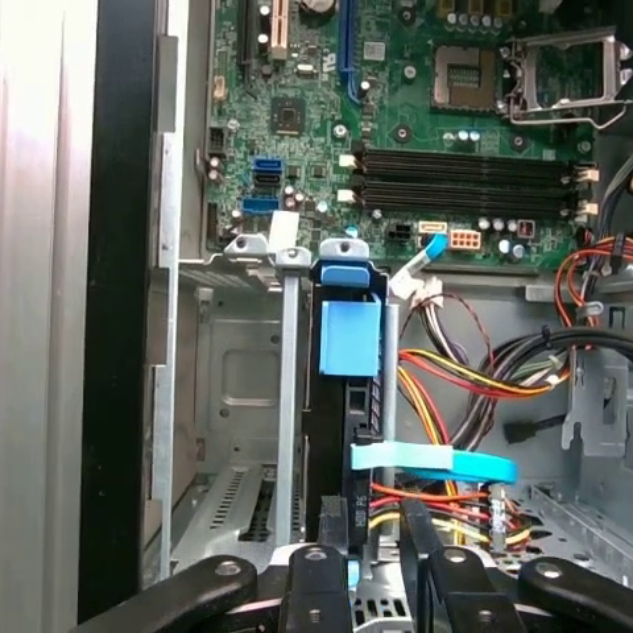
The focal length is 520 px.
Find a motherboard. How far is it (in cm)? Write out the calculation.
Position in the image: (363, 118)
Edges: (209, 135), (594, 135)
Size in pixels = 594 - 209 = 385 px
Real size ≈ 24.5 cm
Depth = focal length · real size / size in pixels = 520 · 24.5 / 385 = 33.1 cm
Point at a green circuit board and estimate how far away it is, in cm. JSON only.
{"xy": [290, 111], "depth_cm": 32.2}
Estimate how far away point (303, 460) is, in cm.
18.9
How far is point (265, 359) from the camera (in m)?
0.338
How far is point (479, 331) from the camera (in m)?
0.346
